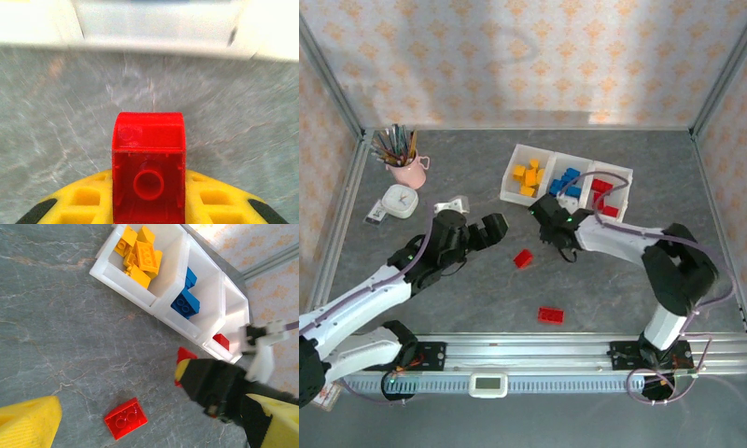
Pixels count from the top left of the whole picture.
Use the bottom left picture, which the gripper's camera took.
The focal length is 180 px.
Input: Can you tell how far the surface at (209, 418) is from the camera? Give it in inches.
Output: 14.6 inches
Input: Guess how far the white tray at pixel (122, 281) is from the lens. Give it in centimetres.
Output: 27.0 centimetres
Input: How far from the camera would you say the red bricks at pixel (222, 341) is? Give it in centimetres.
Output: 42.1 centimetres
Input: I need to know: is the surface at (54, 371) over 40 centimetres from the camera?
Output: nope
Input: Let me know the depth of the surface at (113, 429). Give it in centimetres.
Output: 23.4 centimetres
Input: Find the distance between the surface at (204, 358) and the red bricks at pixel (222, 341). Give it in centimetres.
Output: 5.6 centimetres
